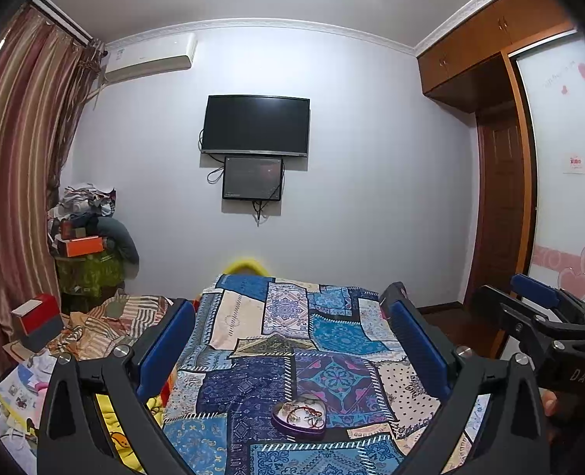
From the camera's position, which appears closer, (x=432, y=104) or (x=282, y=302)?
(x=282, y=302)

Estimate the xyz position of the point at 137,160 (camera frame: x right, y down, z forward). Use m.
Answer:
(-1.193, -0.584, 1.482)

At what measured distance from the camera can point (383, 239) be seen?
5.893 ft

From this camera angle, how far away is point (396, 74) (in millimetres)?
1600

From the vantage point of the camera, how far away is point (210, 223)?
1.629 meters

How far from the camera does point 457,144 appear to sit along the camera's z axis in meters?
1.763

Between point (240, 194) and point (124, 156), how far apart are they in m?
1.047

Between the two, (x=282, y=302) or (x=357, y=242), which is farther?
(x=357, y=242)

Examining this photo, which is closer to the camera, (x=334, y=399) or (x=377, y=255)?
(x=334, y=399)

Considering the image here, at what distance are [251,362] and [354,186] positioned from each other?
1490 millimetres

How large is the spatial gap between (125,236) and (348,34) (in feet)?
8.088

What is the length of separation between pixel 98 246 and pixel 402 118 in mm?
2493

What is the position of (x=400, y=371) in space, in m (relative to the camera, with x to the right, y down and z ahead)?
(0.272, 0.340, 0.488)

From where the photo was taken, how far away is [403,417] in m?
0.345

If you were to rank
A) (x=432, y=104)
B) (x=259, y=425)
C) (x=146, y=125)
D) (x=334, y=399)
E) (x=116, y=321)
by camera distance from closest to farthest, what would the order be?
(x=259, y=425)
(x=334, y=399)
(x=116, y=321)
(x=146, y=125)
(x=432, y=104)

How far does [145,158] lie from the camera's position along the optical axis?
1489 millimetres

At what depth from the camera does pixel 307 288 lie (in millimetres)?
1065

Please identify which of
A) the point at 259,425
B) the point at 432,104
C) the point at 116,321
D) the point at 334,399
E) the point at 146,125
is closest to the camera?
the point at 259,425

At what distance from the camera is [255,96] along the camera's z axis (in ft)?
4.780

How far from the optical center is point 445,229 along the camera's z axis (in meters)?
1.862

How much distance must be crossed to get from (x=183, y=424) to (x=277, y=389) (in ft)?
0.734

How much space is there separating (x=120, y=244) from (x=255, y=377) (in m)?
1.505

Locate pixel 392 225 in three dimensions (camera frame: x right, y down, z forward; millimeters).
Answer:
(802, -94, 1788)
